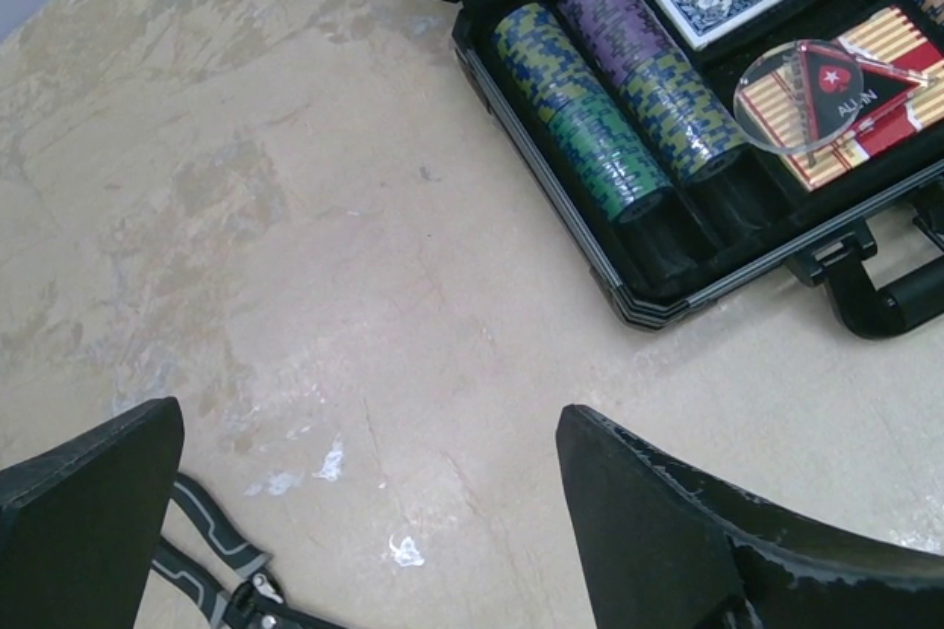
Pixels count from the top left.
Is the blue-backed card deck located at (706, 14) positioned to the left or right of the gripper in this frame? right
What's the spacing between the jaw tips and the handle located at (243, 557), in mm? 297 millimeters
Measured only along the gripper's pointing direction, how far away from the fingertips is the blue-backed card deck located at (706, 14), in mm? 290 millimeters
